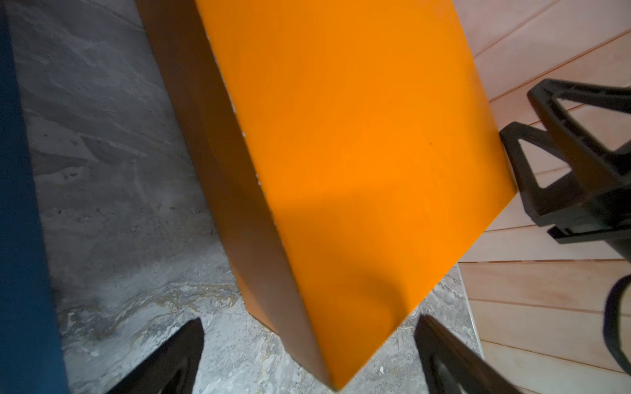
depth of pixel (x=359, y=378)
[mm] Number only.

216

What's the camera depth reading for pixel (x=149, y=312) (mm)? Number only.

145

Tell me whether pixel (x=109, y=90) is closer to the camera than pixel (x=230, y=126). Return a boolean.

false

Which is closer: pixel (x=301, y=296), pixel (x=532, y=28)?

pixel (x=301, y=296)

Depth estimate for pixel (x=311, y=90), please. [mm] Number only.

92

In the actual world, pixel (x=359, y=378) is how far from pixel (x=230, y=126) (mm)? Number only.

245

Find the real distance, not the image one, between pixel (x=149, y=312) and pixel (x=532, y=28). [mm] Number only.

513

